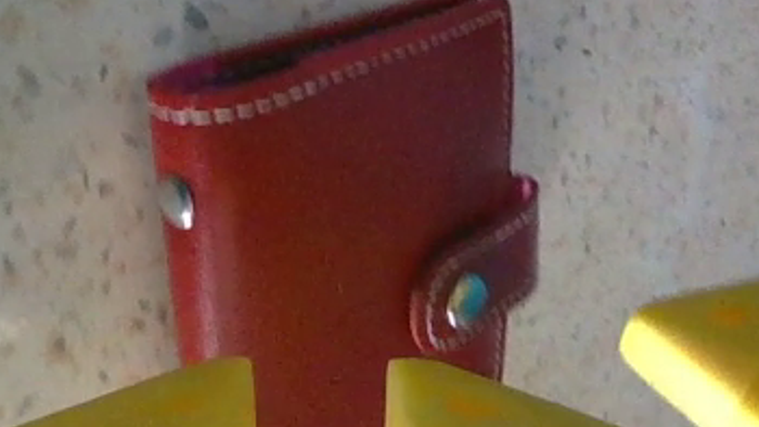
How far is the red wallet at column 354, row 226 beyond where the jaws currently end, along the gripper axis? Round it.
4 centimeters.

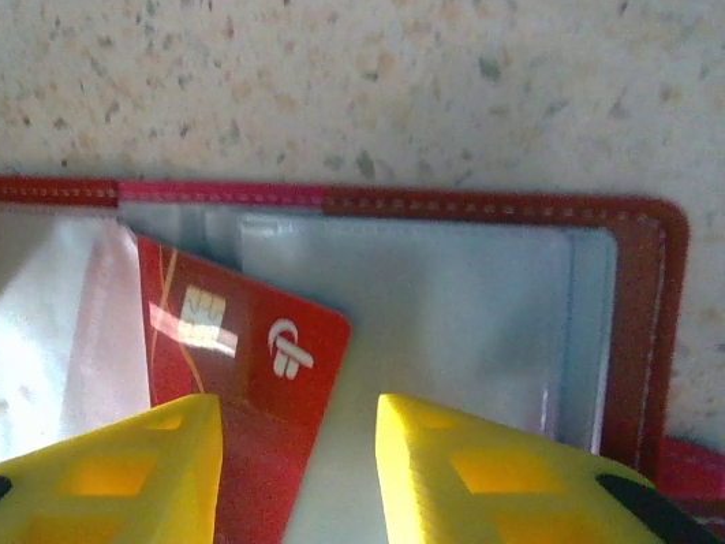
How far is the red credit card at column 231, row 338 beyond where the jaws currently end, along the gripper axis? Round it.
2 centimeters.

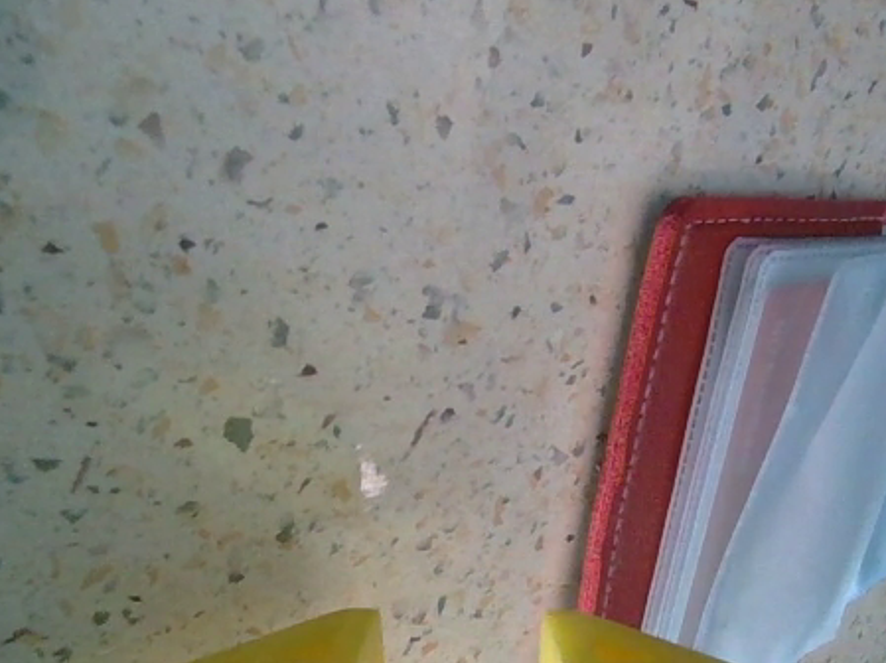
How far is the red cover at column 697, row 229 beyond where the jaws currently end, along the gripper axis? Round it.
4 centimeters.

